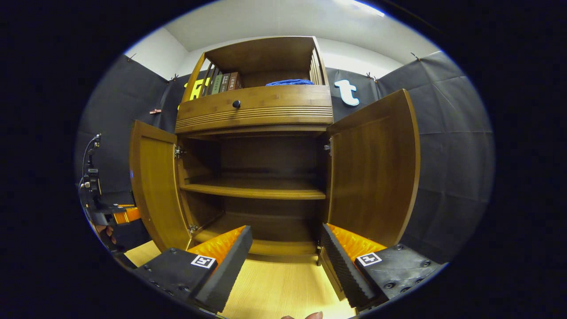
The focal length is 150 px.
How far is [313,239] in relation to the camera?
1.864 ft

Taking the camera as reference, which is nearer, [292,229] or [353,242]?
[353,242]

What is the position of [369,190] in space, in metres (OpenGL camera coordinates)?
(0.141, -0.052, -0.204)

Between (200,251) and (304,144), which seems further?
(304,144)

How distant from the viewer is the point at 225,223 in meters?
0.656

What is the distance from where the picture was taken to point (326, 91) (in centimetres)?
38.0

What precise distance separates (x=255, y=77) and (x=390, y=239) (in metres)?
1.013

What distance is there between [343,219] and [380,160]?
7.98 inches

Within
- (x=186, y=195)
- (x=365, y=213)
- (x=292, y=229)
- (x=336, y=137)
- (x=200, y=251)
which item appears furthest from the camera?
(x=292, y=229)

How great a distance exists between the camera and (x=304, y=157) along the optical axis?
76.7cm

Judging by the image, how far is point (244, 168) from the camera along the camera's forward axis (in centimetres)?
75.3

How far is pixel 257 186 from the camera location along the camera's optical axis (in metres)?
0.537

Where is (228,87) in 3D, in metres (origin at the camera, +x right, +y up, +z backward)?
(-0.299, 0.458, -0.619)

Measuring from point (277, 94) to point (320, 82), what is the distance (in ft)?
0.801

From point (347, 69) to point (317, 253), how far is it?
5.121ft

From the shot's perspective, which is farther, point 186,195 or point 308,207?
point 308,207

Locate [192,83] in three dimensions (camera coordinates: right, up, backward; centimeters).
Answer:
(-38.2, 37.5, -41.0)

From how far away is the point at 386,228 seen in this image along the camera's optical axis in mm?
142

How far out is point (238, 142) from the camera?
75.0cm

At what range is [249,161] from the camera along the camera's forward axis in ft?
2.473

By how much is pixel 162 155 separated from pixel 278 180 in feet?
1.662

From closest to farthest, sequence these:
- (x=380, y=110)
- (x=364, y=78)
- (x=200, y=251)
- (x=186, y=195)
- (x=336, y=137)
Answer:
(x=200, y=251)
(x=380, y=110)
(x=336, y=137)
(x=186, y=195)
(x=364, y=78)

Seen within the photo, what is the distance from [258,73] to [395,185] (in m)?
0.953
